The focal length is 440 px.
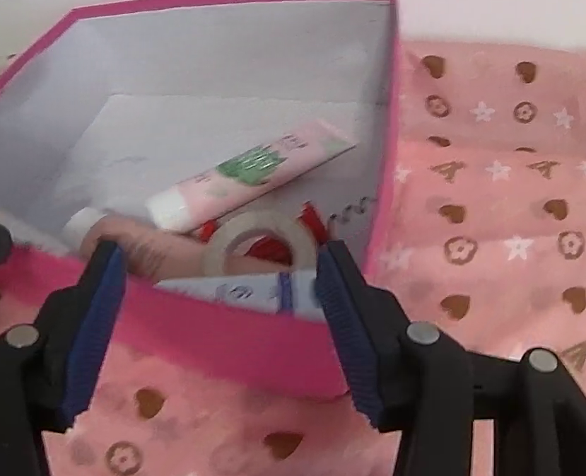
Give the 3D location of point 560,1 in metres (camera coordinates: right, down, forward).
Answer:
(0.221, -0.164, 0.257)

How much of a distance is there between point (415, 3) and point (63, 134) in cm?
32.7

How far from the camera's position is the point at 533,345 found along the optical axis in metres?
0.21

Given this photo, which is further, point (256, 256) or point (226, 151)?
point (226, 151)

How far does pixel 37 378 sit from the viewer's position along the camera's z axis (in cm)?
6.7

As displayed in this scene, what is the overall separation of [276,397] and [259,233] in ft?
0.29

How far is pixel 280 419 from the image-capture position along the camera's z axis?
8.37 inches

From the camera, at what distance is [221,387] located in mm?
227

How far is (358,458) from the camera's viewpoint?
194mm

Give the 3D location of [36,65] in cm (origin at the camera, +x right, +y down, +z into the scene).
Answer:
(-21.3, -13.8, 29.5)

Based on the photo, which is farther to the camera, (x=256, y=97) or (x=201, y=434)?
(x=256, y=97)

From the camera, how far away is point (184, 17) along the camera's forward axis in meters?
0.31

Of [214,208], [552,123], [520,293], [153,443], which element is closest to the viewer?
[153,443]

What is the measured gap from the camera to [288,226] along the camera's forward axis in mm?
231

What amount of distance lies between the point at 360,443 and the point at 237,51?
11.64 inches

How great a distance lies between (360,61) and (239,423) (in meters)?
0.26

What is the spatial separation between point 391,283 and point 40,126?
0.999ft

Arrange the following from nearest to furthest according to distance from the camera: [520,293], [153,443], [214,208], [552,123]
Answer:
[153,443] → [520,293] → [214,208] → [552,123]

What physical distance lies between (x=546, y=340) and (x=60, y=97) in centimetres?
41.3

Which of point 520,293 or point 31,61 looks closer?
point 520,293

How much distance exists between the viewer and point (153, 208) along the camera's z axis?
0.868 ft

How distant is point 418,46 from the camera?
12.03 inches

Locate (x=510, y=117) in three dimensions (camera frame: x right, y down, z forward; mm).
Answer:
(182, -87, 316)
